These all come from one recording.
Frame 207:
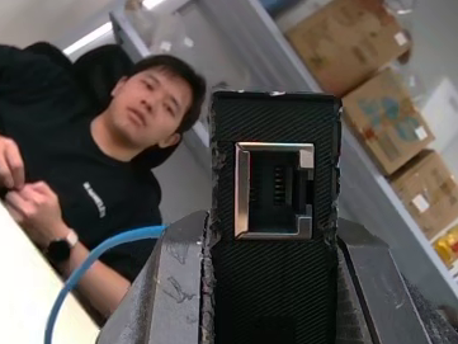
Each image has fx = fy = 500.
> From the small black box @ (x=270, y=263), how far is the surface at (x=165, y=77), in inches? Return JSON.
{"result_in": 42.4}
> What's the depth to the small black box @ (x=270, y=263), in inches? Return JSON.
{"result_in": 3.2}
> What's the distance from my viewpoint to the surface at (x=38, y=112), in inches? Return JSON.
{"result_in": 39.7}
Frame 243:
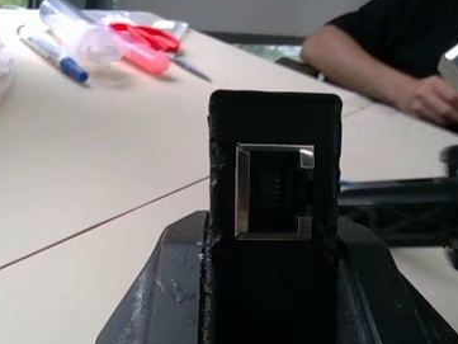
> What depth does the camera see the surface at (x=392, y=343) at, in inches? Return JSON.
{"result_in": 2.4}
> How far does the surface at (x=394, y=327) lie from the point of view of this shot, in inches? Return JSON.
{"result_in": 2.5}
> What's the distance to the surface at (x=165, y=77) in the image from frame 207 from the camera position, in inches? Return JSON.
{"result_in": 44.3}
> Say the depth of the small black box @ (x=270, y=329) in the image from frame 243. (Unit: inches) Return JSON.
{"result_in": 3.0}
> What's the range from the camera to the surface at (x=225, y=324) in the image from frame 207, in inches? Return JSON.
{"result_in": 3.2}
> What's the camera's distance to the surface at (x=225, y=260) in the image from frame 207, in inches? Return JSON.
{"result_in": 3.2}
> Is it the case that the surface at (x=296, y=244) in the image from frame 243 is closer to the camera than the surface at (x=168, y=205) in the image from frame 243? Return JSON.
{"result": true}
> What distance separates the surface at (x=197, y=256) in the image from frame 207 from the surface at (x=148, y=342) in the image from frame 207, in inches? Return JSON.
{"result_in": 0.8}
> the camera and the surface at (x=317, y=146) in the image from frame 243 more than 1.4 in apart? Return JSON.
{"result": true}
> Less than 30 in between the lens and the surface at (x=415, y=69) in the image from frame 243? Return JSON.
{"result": false}
